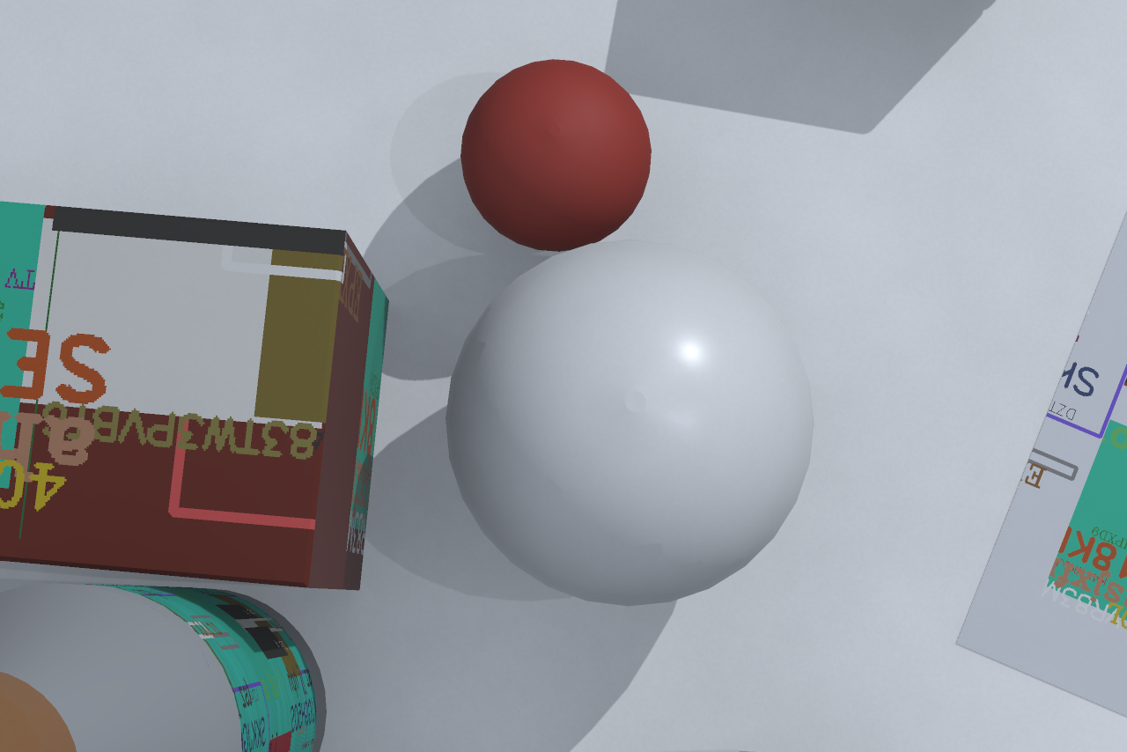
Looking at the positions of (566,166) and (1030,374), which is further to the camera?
(1030,374)

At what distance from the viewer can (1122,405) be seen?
1.231 feet

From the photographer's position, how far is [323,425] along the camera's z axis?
302 mm

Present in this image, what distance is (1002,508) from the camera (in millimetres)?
373

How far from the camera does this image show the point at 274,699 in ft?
1.009

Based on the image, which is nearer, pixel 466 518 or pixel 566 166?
pixel 566 166

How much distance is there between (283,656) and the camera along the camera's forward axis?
0.333 metres

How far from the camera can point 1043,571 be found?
37.1 centimetres

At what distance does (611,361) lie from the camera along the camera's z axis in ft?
1.004

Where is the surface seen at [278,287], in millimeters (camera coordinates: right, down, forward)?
(-50, -16, 304)

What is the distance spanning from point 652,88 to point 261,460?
13.6 centimetres

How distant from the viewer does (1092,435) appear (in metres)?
0.375

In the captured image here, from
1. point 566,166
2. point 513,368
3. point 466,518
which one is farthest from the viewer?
point 466,518

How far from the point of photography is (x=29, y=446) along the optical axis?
301 millimetres

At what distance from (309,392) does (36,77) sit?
131mm

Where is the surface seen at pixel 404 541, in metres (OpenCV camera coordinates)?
(-0.034, 0.036, 0.373)

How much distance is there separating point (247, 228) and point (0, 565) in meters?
0.115

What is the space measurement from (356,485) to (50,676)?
0.394ft

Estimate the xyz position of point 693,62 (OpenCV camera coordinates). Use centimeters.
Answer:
(2.9, -7.0, 38.6)

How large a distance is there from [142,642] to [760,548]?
12.5cm

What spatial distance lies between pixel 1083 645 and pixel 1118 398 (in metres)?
0.054

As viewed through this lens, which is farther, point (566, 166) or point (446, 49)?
point (446, 49)

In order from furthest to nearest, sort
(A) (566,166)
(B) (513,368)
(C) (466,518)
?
(C) (466,518) → (A) (566,166) → (B) (513,368)
